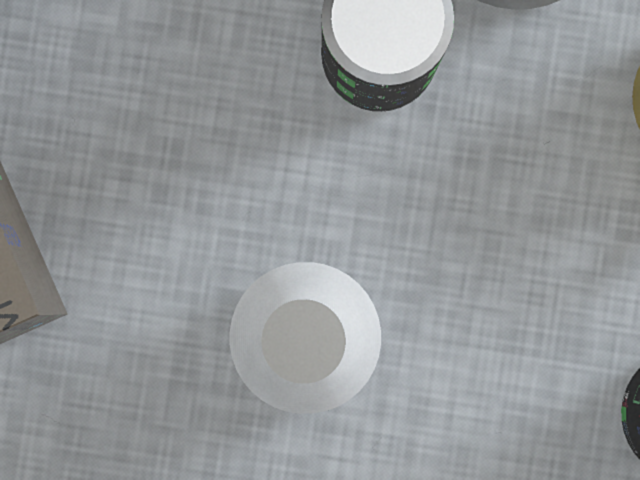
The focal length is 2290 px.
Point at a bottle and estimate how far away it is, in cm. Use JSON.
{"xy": [305, 337], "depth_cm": 81.0}
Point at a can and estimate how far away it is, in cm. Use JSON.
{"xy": [383, 49], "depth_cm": 91.1}
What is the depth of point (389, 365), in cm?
104.1
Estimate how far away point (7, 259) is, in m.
0.936
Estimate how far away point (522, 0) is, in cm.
101.5
